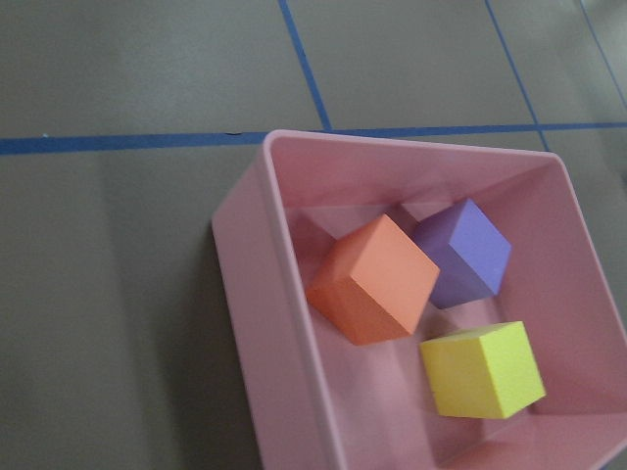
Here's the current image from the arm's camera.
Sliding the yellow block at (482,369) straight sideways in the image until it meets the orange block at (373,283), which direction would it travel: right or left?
left
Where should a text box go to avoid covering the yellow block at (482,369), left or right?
left
